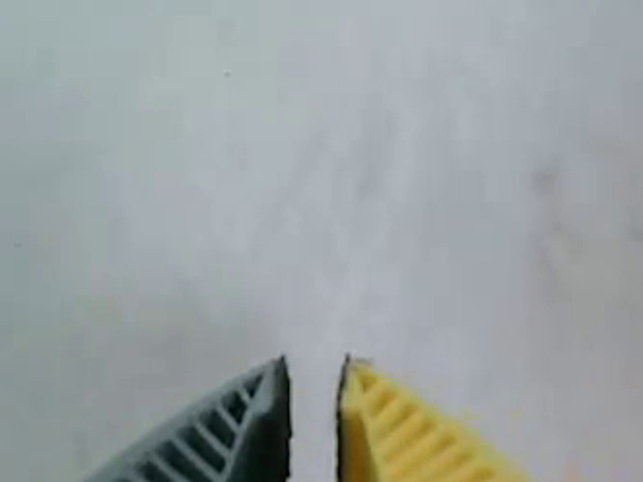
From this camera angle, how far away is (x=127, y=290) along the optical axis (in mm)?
208

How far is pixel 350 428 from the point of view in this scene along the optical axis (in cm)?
12.0

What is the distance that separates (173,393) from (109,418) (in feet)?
0.05

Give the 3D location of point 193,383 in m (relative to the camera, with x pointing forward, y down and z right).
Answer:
(0.196, 0.032, -0.028)

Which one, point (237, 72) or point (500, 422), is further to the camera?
point (237, 72)

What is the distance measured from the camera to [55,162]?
22.6 cm

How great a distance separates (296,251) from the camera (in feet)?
0.68

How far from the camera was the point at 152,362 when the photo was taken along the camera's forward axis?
0.20m

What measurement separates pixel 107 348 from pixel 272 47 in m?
0.09

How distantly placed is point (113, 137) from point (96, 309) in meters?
0.05

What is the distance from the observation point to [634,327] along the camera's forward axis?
189 mm

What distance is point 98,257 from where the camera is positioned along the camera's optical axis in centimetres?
21.3

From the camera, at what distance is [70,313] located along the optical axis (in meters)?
0.21

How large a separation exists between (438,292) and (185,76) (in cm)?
9.1

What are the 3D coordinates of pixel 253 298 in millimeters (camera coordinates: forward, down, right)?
(203, 13, -16)

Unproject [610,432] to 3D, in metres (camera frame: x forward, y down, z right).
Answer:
(0.181, 0.039, 0.059)

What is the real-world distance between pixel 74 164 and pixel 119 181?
14 mm

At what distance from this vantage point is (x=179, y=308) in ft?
0.67

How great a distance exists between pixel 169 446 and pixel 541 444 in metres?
0.10

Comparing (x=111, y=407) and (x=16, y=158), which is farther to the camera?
(x=16, y=158)

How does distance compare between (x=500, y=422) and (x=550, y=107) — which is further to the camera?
(x=550, y=107)
